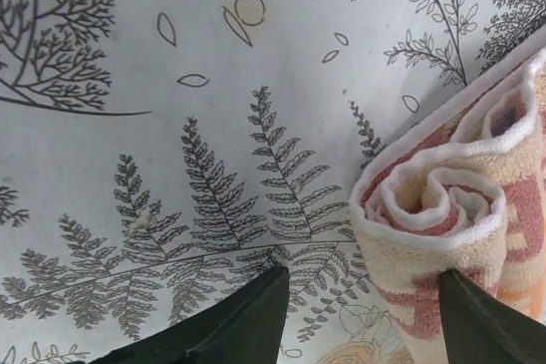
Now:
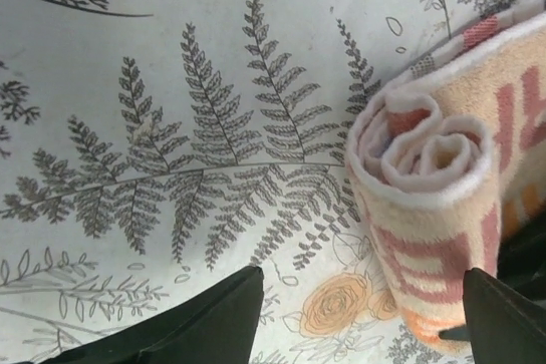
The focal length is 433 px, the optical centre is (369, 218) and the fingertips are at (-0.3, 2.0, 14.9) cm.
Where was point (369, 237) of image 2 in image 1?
[378, 306]
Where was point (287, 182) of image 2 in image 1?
[293, 261]
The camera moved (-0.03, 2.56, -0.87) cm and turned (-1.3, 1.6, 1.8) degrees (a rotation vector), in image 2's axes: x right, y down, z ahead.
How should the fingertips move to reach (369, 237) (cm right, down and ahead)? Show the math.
Same point in image 1: (378, 306)
Lens distortion: small
Without the rotation = (378, 306) rotated by (1.3, -1.6, -1.8) degrees = (368, 296)
Shift in y = 296 - 237 = 59 px
Pixels from centre = 296 - 218 = 78 px
Depth = (focal length * move down - pixels from centre * move ahead) / shift = (433 * 2.56 - 78 * (-0.87)) / 59 = (1108.48 - (-67.86)) / 59 = 1176.34 / 59 = 19.9 cm
Right of the camera = (x - centre x) * depth / focal length = (369 - 369) * 19.9 / 433 = 0.0 cm
Down from the camera = (y - centre y) * depth / focal length = (237 - 218) * 19.9 / 433 = 0.9 cm
From the fingertips = (right, down, depth) - fingertips = (0.0, 0.9, 19.9) - (-0.3, 2.0, 14.9) = (0.3, -1.1, 5.0) cm
Between the fingers? no
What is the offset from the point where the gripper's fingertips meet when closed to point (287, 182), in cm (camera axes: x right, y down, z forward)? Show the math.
Same point in image 1: (293, 261)
Lens distortion: small
Without the rotation = (293, 261) rotated by (1.3, -1.6, -1.8) degrees = (282, 254)
Shift in y = 254 - 182 = 72 px
Pixels from centre = 254 - 218 = 36 px
Depth = (focal length * move down - pixels from centre * move ahead) / shift = (433 * 2.56 - 36 * (-0.87)) / 72 = (1108.48 - (-31.32)) / 72 = 1139.8 / 72 = 15.8 cm
Right of the camera = (x - centre x) * depth / focal length = (287 - 369) * 15.8 / 433 = -3.0 cm
Down from the camera = (y - centre y) * depth / focal length = (182 - 218) * 15.8 / 433 = -1.3 cm
From the fingertips = (right, down, depth) - fingertips = (-3.0, -1.3, 15.8) - (-0.3, 2.0, 14.9) = (-2.7, -3.3, 0.9) cm
Between the fingers? no
